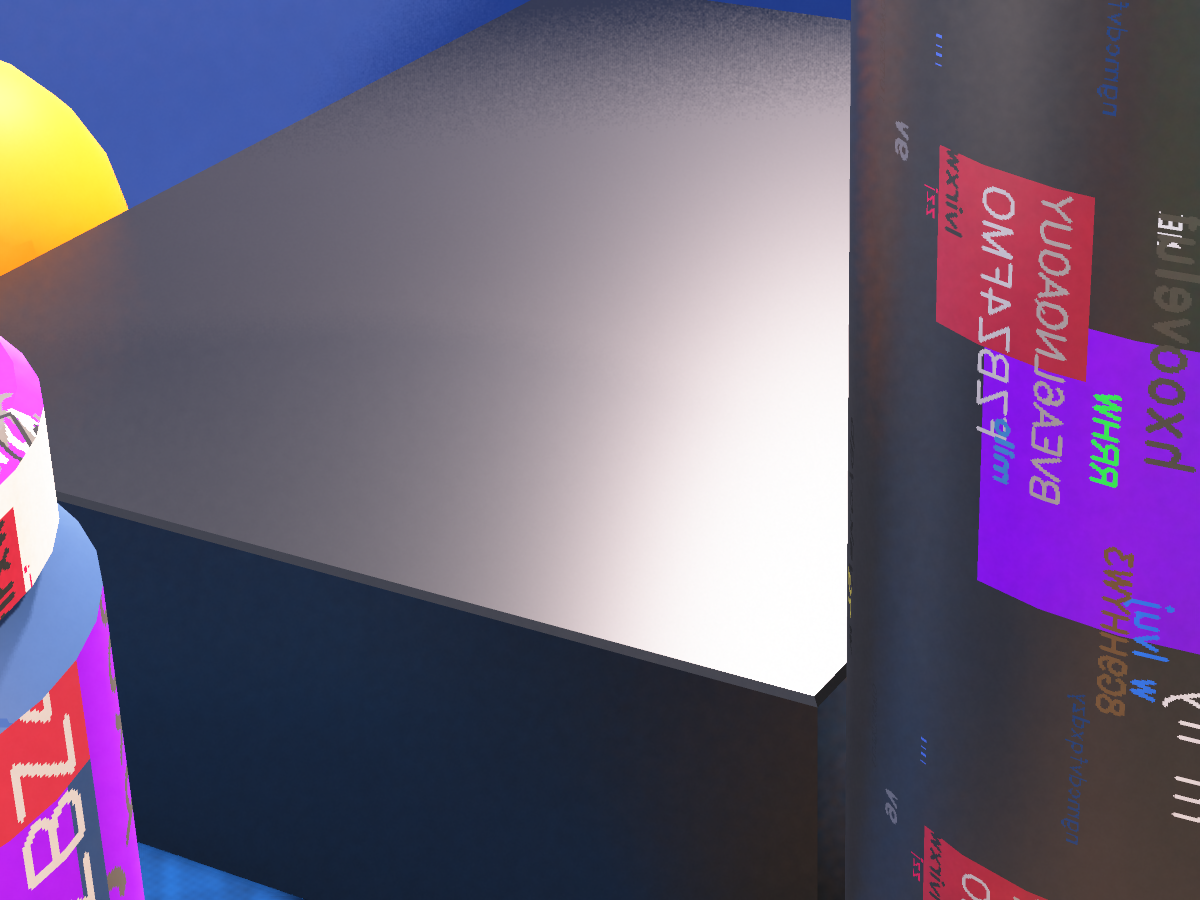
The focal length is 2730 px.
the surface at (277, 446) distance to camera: 36.0cm
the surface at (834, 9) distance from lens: 67.9cm
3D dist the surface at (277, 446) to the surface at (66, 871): 13.1cm
